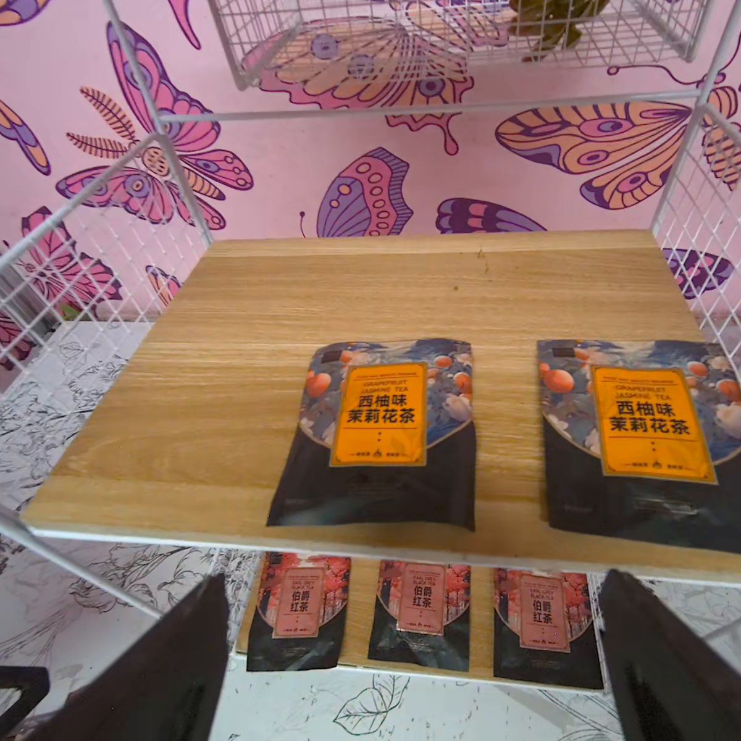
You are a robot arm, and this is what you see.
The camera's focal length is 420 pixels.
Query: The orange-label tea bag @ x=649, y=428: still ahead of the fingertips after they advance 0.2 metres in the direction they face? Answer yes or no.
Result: no
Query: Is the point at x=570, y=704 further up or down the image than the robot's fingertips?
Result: In the image, the point at x=570, y=704 appears further down.
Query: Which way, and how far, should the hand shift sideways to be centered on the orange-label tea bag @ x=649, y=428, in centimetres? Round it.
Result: I'd say 9 centimetres to the right.
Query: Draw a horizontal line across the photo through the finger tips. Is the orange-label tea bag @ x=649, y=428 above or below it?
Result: The orange-label tea bag @ x=649, y=428 appears above the finger tips in the photo.
